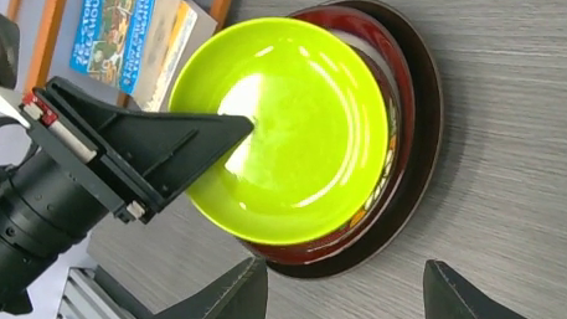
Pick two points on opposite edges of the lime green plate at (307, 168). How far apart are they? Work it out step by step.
Physical size ≈ 14.7 cm
Edge pixels: (258, 19), (306, 241)
Size in pixels = sqrt((306 - 258)^2 + (241 - 19)^2) = 227 px
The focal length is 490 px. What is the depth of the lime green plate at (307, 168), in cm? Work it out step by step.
Depth = focal length * physical size / size in pixels = 490 * 14.7 / 227 = 31.7 cm
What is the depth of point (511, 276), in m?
0.298
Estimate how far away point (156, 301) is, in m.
0.553
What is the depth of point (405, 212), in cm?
32.0
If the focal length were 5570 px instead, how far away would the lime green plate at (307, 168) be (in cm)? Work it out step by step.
Depth = focal length * physical size / size in pixels = 5570 * 14.7 / 227 = 360.7 cm
